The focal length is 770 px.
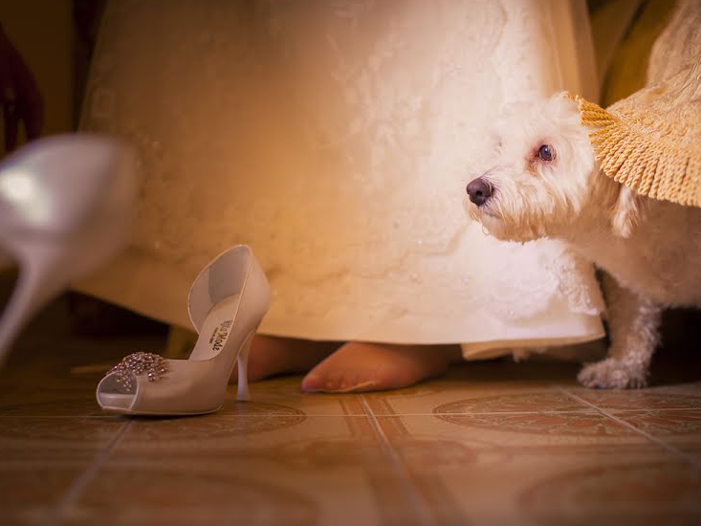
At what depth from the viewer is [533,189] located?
1.11 m

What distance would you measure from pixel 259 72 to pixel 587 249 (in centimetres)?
65

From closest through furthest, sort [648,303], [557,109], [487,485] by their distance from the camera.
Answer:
[487,485] < [557,109] < [648,303]

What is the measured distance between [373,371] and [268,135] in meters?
0.46

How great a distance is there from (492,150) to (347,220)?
11.4 inches

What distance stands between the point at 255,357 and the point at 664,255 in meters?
0.71

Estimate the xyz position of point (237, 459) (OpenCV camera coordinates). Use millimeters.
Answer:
(-123, 215, 853)

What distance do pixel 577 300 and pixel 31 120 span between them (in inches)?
37.3

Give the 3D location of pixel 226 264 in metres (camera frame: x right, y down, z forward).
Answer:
(-0.19, 0.00, 1.21)

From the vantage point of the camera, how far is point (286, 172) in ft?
4.55

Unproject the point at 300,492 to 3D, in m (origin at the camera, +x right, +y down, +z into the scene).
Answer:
(-0.05, 0.22, 0.74)

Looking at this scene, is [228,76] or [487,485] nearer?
[487,485]

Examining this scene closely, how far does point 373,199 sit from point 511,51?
0.33 meters

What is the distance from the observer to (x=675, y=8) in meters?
1.34

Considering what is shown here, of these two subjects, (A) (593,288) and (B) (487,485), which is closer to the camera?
(B) (487,485)

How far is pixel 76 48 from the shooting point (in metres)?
2.65

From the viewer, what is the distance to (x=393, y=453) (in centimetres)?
87

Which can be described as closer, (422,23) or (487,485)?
(487,485)

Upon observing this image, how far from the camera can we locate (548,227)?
1.13m

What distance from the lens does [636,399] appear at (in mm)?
1180

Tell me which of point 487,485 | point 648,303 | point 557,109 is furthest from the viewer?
point 648,303

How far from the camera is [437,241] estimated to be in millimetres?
1291

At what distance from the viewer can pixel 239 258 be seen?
1.20 m
